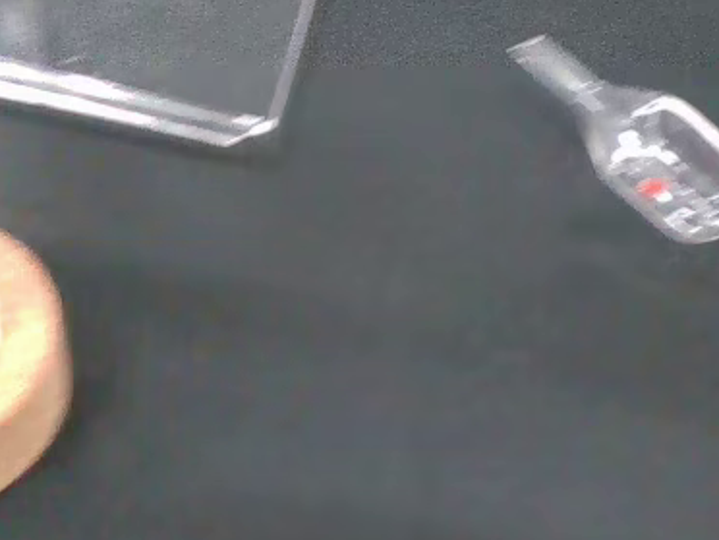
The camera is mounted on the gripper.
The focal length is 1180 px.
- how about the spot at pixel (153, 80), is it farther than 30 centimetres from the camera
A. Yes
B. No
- A. Yes
